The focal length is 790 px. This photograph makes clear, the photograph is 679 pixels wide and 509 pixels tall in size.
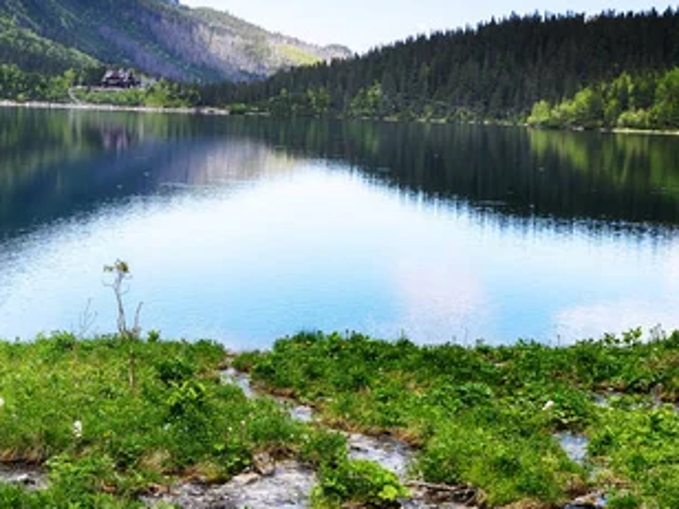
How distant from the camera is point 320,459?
59.1 ft

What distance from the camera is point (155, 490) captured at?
16107mm

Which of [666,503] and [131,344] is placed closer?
[666,503]

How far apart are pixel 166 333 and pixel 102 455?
27.0m

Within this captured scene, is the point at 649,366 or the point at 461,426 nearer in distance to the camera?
the point at 461,426

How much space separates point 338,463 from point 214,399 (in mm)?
4896

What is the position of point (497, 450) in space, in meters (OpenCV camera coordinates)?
(3.18, 4.07, 17.53)

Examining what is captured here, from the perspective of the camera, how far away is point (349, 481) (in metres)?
16.1

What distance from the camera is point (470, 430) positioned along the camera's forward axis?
19.1m

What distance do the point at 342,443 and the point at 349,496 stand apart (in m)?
2.55

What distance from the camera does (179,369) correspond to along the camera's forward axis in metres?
22.7

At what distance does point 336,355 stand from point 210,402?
7390 millimetres

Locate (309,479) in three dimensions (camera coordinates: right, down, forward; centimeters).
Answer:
(-71, 476, 1721)

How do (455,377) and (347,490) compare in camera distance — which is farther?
(455,377)

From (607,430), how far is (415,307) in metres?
35.0

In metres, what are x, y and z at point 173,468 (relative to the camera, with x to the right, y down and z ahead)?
(-3.67, 4.66, 17.15)

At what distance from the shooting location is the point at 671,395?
23714mm

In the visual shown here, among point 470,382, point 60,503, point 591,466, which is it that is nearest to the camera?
point 60,503

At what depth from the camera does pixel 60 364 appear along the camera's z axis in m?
23.5

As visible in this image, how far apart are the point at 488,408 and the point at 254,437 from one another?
19.6 feet

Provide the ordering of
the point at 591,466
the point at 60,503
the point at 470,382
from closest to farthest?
1. the point at 60,503
2. the point at 591,466
3. the point at 470,382

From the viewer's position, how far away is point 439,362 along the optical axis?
1032 inches

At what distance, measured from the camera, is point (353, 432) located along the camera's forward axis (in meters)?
20.5
